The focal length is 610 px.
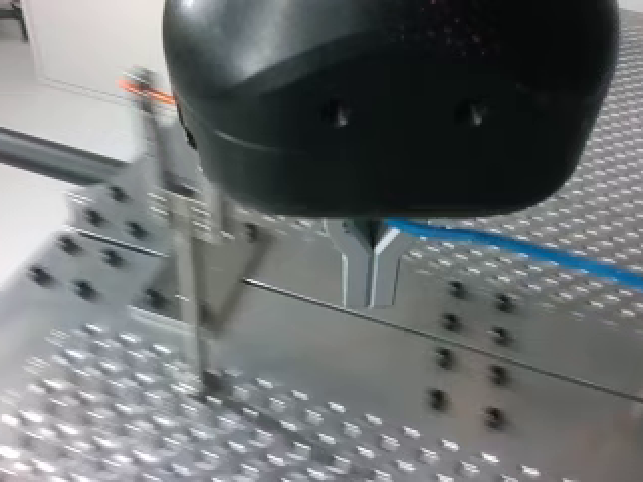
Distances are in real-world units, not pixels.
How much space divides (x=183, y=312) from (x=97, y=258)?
7.6cm

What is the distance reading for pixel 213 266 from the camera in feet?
1.27

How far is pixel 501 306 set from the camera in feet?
1.28

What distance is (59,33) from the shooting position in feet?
5.62

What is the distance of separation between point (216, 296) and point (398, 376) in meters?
0.12

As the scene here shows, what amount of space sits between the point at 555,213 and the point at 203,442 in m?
0.32

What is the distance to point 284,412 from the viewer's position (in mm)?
316

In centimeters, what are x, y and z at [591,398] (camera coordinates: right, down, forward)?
(15.2, 8.9, 34.5)

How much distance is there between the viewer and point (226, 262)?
39.2cm

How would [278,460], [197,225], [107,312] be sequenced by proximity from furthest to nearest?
[107,312]
[278,460]
[197,225]

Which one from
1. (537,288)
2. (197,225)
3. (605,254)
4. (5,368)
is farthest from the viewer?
(605,254)

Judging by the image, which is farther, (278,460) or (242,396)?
(242,396)

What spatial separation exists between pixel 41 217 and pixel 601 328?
4.365ft

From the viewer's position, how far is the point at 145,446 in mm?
294

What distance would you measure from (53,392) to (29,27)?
5.626ft

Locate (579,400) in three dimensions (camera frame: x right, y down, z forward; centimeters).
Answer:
(14.5, 9.0, 34.2)

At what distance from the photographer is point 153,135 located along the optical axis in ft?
0.75

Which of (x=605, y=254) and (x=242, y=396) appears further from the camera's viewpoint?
(x=605, y=254)

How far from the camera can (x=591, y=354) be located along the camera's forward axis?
14.57 inches

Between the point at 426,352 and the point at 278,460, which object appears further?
the point at 426,352

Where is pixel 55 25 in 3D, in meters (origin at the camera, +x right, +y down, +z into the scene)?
(-0.731, -0.593, 1.697)

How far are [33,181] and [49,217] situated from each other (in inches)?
5.87

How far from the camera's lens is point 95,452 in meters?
0.29
